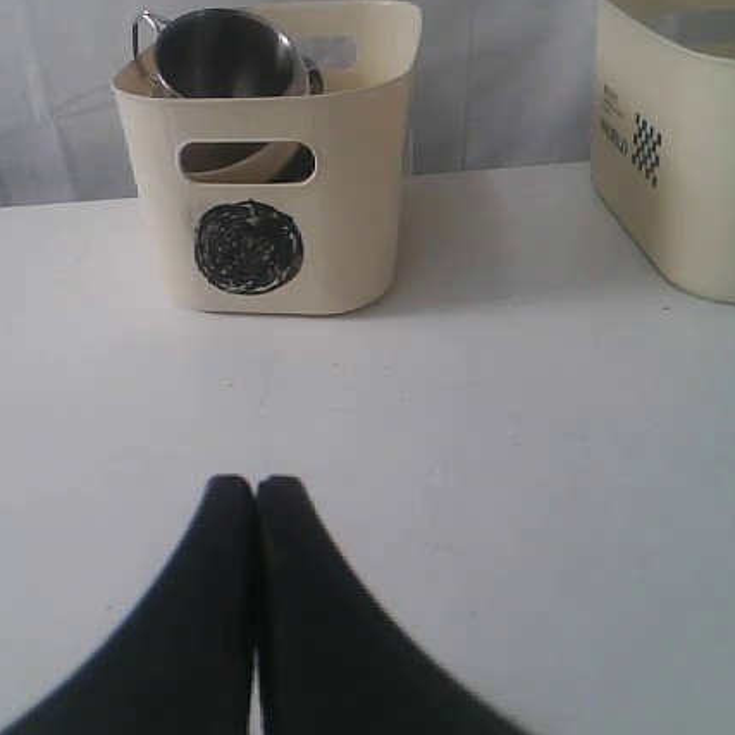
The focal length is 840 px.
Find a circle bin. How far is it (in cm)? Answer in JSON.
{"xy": [305, 247], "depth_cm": 49.3}
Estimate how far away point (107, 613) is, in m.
0.339
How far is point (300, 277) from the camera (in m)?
0.506
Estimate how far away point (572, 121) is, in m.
0.759
